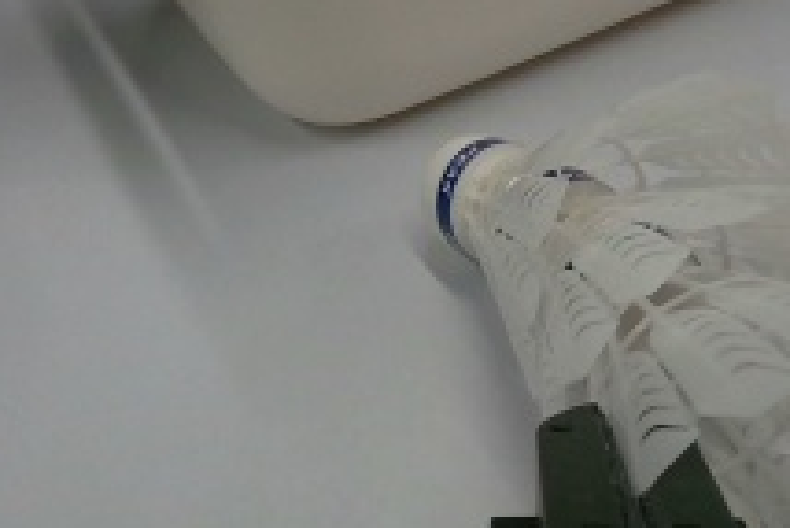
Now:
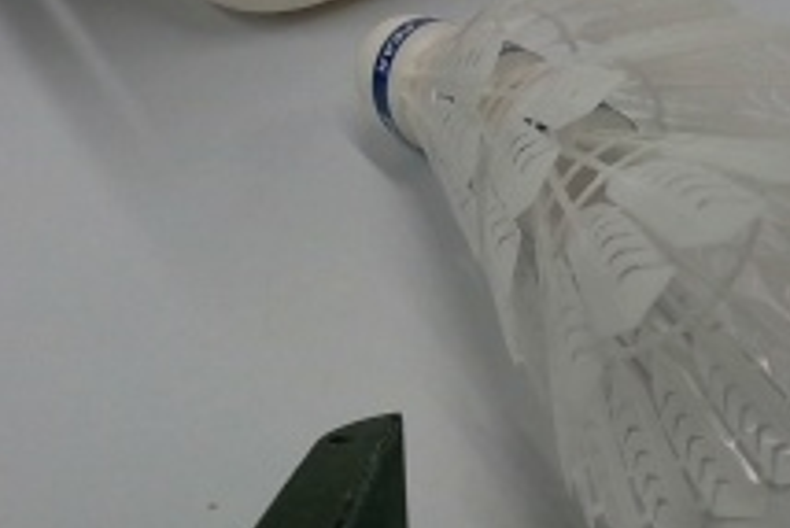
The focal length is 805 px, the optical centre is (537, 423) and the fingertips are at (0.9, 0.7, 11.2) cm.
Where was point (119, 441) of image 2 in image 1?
out of view
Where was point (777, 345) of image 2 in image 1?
out of view
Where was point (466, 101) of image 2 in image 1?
[526, 233]
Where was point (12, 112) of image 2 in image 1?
[96, 219]
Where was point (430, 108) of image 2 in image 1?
[490, 235]
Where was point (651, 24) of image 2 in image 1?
[716, 152]
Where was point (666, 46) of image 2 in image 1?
[733, 187]
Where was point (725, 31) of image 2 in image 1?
out of view
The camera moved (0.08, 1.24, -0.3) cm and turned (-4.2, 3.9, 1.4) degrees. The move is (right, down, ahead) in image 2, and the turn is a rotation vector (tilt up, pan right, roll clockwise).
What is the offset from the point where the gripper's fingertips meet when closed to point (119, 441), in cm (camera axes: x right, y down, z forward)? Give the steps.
Match in image 1: out of view, so can't triangulate
Estimated depth ≈ 14.1 cm
Right of the camera = (x − centre x) × depth / focal length = (119 − 537) × 14.1 / 805 = -7.3 cm
Down from the camera = (y − centre y) × depth / focal length = (441 − 423) × 14.1 / 805 = 0.3 cm
Offset = (right, down, depth) − fingertips = (-7.3, 0.3, 14.1) − (0.9, 0.7, 11.2) = (-8.2, -0.4, 2.9) cm
Between the fingers? no
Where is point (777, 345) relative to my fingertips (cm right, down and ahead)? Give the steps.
Match in image 1: out of view, so can't triangulate
Estimated depth ≈ 13.2 cm
Right of the camera = (x − centre x) × depth / focal length = (777 − 537) × 13.2 / 805 = 3.9 cm
Down from the camera = (y − centre y) × depth / focal length = (345 − 423) × 13.2 / 805 = -1.3 cm
Offset = (right, down, depth) − fingertips = (3.9, -1.3, 13.2) − (0.9, 0.7, 11.2) = (3.0, -2.0, 2.0) cm
Between the fingers? no
